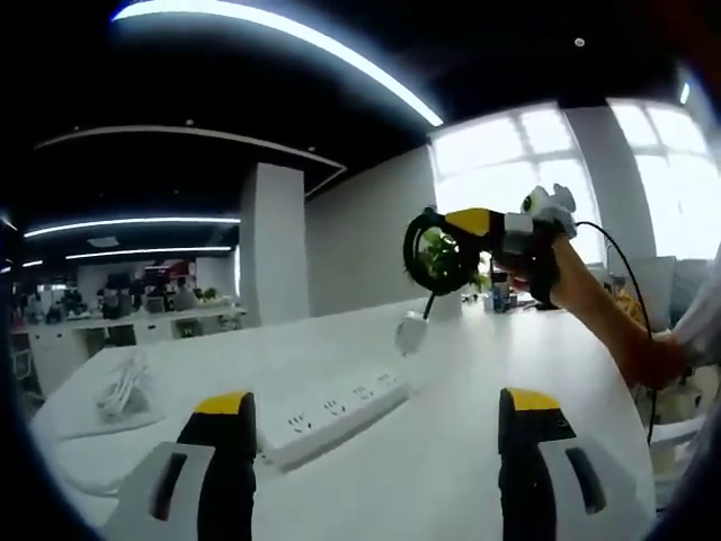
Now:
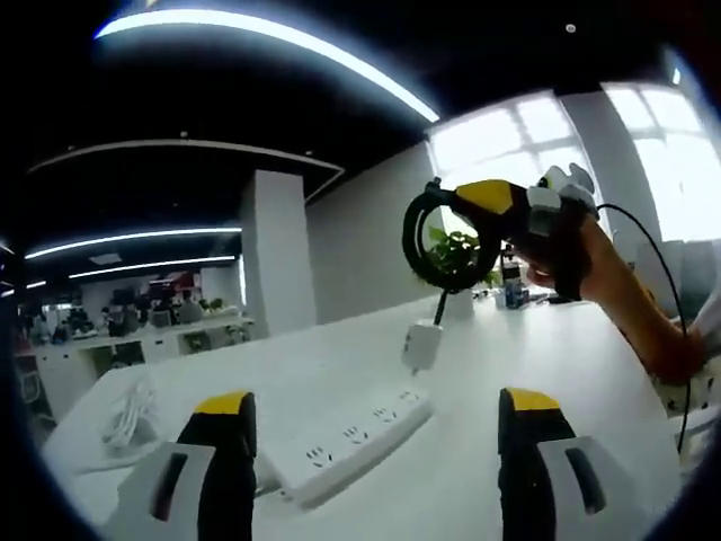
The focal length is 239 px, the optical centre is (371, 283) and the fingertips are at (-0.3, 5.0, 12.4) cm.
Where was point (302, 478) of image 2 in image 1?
[282, 441]
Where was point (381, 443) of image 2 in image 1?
[359, 416]
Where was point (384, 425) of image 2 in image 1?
[361, 401]
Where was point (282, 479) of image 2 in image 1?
[264, 443]
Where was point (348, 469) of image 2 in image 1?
[327, 437]
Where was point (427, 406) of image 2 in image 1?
[404, 388]
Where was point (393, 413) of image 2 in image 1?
[371, 392]
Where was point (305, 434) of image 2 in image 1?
[289, 405]
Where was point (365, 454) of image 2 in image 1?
[344, 425]
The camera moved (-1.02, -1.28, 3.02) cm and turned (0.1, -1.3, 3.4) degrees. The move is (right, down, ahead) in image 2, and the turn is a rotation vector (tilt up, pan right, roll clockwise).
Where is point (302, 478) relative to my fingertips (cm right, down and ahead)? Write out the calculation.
Match in image 1: (282, 441)
Lens distortion: too large to triangulate
Depth by eye ≈ 14.0 cm
Right of the camera ≈ -5.6 cm
Down from the camera ≈ 15.9 cm
From the fingertips = (right, down, depth) - fingertips = (-5.6, 15.9, 14.0) - (-0.3, 5.0, 12.4) = (-5.3, 10.9, 1.6) cm
Would the fingertips close on that exact spot? no
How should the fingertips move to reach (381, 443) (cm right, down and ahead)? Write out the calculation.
Match in image 1: (359, 416)
Lens distortion: too large to triangulate
Depth by eye ≈ 19.7 cm
Right of the camera ≈ 1.0 cm
Down from the camera ≈ 15.8 cm
From the fingertips = (right, down, depth) - fingertips = (1.0, 15.8, 19.7) - (-0.3, 5.0, 12.4) = (1.3, 10.8, 7.3) cm
Would the fingertips close on that exact spot? no
